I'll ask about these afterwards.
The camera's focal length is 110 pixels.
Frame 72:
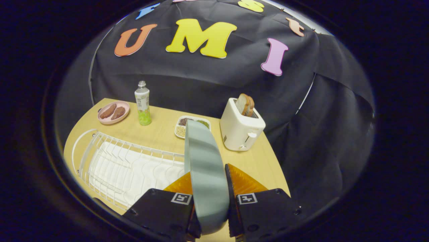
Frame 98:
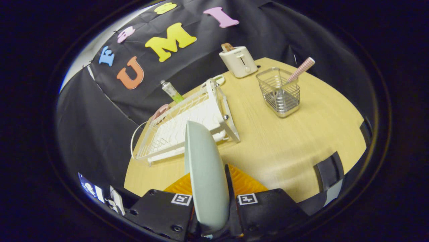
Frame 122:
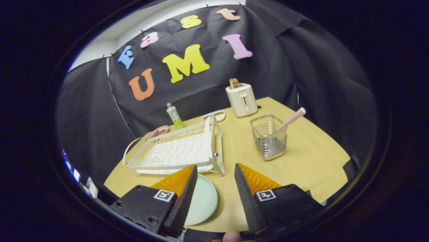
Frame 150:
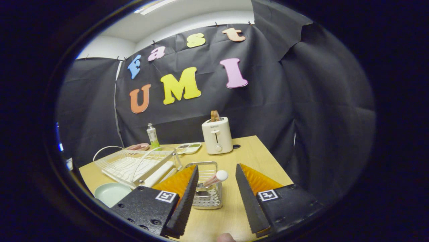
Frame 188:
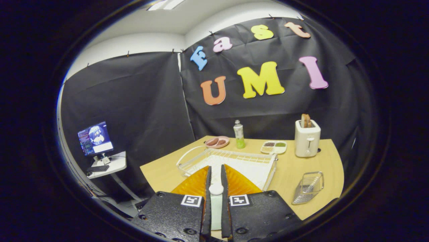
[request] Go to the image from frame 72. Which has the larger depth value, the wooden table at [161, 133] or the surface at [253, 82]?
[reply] surface at [253, 82]
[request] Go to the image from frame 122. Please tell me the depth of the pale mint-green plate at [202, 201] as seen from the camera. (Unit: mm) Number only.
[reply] 183
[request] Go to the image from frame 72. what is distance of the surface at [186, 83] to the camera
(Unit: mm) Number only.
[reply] 554
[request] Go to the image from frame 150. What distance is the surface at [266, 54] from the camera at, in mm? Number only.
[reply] 646
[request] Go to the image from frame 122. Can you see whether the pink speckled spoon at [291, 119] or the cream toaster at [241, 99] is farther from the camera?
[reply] cream toaster
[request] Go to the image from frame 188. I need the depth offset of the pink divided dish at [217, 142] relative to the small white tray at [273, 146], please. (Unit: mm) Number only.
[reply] 269
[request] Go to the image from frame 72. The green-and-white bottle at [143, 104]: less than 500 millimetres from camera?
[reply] yes
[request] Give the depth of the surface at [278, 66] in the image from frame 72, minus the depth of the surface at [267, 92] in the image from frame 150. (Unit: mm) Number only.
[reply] -210
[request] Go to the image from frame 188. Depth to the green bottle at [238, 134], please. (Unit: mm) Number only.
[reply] 689
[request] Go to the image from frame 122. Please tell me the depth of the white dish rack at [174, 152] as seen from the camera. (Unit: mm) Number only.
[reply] 429
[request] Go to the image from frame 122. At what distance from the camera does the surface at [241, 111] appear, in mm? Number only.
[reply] 540
